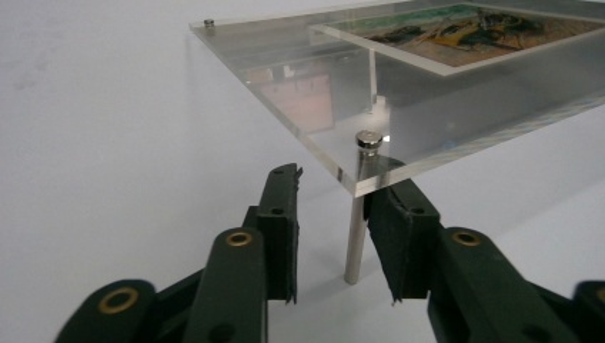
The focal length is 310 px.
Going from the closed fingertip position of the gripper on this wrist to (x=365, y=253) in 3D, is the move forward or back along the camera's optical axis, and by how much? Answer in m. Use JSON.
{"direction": "forward", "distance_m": 0.027}

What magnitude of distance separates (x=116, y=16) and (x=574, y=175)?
1.205 feet

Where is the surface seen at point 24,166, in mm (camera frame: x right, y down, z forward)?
(-143, -3, 158)

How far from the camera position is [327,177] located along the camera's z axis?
169 millimetres

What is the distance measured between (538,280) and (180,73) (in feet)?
0.79

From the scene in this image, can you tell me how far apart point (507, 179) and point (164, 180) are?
0.19m

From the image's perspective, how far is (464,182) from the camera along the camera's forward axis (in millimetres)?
174

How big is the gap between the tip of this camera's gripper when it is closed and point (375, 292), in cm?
5.0

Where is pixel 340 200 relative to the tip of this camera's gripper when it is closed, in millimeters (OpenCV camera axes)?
(10, 7, 46)

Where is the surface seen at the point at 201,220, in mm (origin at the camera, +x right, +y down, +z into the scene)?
(-47, 23, 145)

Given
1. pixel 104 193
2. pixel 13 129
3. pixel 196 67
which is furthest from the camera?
pixel 196 67

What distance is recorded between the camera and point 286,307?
12.2 cm

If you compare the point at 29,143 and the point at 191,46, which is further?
the point at 191,46

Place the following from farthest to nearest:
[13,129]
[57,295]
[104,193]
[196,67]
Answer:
[196,67] > [13,129] > [104,193] > [57,295]

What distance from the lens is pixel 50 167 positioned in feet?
0.52

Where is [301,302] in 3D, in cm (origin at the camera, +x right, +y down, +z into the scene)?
(0.0, 5.2, 12.4)

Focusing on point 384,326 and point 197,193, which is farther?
point 197,193

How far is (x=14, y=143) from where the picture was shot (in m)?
0.17

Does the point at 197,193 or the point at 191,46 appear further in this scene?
the point at 191,46

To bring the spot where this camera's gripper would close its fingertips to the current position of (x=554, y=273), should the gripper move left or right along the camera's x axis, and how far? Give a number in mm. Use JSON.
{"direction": "right", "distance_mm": 105}

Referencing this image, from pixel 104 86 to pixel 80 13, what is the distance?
0.12 metres

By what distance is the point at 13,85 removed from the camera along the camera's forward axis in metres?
0.20

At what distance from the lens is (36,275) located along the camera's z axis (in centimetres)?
12.3

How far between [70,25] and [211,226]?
0.786 feet

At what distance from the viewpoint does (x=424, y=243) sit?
70mm

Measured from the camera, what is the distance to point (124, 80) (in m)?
0.21

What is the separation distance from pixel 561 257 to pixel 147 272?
188 mm
